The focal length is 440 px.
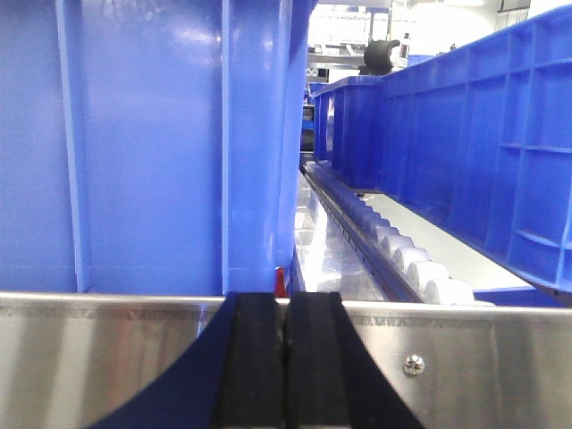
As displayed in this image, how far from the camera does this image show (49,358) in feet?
0.681

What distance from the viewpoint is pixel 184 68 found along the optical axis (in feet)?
0.649

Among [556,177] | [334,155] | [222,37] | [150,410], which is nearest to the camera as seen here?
[150,410]

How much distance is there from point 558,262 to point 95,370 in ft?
0.846

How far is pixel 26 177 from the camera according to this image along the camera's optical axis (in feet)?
0.691

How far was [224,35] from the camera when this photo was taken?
19.3 centimetres

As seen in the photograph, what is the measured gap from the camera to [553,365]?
215 mm

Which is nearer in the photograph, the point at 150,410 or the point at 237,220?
the point at 150,410

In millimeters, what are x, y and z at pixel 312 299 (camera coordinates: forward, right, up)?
(103, 8, -24)

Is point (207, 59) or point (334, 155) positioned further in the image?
point (334, 155)

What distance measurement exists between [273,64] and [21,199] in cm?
13.7

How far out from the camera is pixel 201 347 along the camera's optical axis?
8.6cm

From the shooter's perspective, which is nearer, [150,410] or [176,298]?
[150,410]

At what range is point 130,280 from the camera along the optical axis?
0.224 m

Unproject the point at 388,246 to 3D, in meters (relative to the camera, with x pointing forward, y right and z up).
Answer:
(0.398, 0.100, -0.045)

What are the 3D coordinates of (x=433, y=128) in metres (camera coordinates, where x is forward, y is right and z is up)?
(0.457, 0.161, 0.069)

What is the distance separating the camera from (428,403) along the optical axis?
199 mm

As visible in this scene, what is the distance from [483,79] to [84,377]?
0.321m

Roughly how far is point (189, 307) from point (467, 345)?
0.126 m

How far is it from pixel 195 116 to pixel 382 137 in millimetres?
476

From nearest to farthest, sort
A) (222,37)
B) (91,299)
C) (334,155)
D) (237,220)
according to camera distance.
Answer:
(91,299) < (222,37) < (237,220) < (334,155)

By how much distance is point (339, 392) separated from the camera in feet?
0.240

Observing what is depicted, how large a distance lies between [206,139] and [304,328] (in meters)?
0.132
